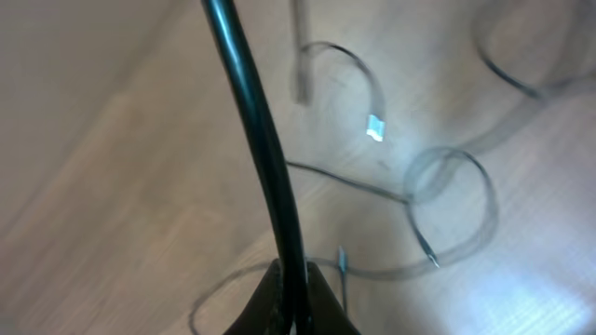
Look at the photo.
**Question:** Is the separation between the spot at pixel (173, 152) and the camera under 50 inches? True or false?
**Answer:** True.

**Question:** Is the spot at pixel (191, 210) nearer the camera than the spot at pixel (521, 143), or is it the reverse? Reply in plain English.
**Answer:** The nearer to the camera, of the spot at pixel (191, 210) and the spot at pixel (521, 143), is the spot at pixel (521, 143).

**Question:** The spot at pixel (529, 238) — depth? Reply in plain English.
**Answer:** The camera sees the spot at pixel (529, 238) at a depth of 14.8 inches.

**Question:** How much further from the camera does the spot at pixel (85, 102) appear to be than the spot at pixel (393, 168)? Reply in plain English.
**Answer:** The depth gap between the spot at pixel (393, 168) and the farther spot at pixel (85, 102) is 4.2 inches.

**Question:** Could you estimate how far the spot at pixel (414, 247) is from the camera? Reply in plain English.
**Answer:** In this image, the depth of the spot at pixel (414, 247) is roughly 16.2 inches.

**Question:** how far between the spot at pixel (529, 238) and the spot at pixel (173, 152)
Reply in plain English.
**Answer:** The segment joining the spot at pixel (529, 238) and the spot at pixel (173, 152) has a length of 20.9 inches.

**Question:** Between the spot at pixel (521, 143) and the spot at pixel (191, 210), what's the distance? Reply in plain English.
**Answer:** The spot at pixel (521, 143) and the spot at pixel (191, 210) sit about 19.1 inches from each other.

